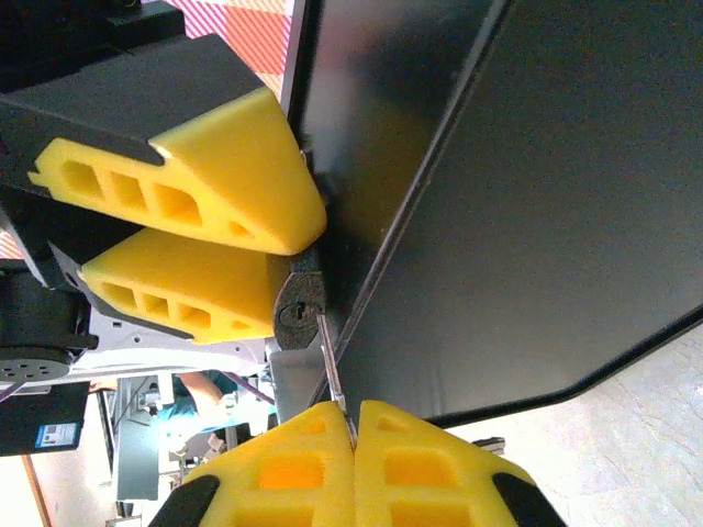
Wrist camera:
Operator: Depth of the surface at (168, 311) from the viewer? A rough figure will do.
Robot: 13 centimetres
Operator: Which is the closer of the two, the surface at (34, 363) or the surface at (174, 418)?
Robot: the surface at (34, 363)
Operator: Say whether the surface at (637, 415) sits closer to the lens than the surface at (349, 355) does. Answer yes or no.
Robot: no
Operator: What's nearer the camera in this picture, the surface at (28, 250) or the surface at (419, 63)?
Robot: the surface at (419, 63)
